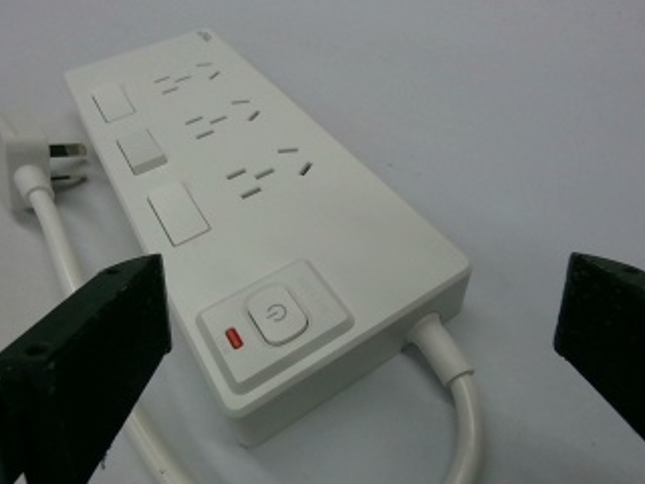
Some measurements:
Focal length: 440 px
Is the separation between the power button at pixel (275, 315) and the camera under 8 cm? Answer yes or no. No.
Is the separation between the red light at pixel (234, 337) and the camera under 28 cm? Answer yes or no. Yes.
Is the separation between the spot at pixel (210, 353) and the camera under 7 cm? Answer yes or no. No.
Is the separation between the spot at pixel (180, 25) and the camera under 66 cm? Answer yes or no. Yes.
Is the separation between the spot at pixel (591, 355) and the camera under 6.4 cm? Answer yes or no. No.
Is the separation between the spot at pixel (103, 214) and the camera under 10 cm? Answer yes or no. No.
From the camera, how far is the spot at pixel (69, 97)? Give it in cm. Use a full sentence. The distance between the lens and the spot at pixel (69, 97) is 25.6 cm.
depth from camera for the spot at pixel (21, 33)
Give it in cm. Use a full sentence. Measured from the camera, the spot at pixel (21, 33) is 31.8 cm away.
